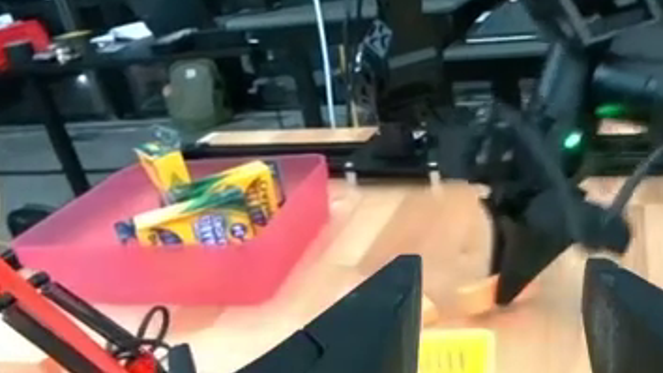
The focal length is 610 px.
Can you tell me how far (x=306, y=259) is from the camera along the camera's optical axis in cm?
62.2

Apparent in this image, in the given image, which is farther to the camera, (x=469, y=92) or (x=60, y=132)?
(x=60, y=132)

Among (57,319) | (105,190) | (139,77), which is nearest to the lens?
(57,319)

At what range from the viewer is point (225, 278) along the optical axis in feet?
1.83

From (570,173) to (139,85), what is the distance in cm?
459.2

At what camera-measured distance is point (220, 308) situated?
57.4 centimetres

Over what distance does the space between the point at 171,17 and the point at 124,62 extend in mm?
279

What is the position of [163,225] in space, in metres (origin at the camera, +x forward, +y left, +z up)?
(0.594, 0.150, -0.036)

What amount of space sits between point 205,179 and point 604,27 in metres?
0.43

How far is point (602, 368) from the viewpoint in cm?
8.9

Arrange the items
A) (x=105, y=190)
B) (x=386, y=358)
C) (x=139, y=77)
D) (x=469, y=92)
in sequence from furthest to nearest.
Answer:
(x=139, y=77) > (x=469, y=92) > (x=105, y=190) > (x=386, y=358)

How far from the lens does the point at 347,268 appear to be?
0.59 meters

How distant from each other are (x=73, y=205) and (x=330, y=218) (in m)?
0.27

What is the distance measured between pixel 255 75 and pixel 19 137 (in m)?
2.13

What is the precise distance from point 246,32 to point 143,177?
0.53 m

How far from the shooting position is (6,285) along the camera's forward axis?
0.36 meters

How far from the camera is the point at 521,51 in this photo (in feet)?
3.14

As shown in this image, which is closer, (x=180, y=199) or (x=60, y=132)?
(x=180, y=199)

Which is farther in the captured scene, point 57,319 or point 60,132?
point 60,132

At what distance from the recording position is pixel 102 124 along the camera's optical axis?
4.84 m

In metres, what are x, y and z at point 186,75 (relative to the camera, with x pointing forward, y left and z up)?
(3.759, 0.828, 0.650)

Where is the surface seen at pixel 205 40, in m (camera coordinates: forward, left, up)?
(2.366, 0.456, 0.544)

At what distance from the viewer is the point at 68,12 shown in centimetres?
397.1
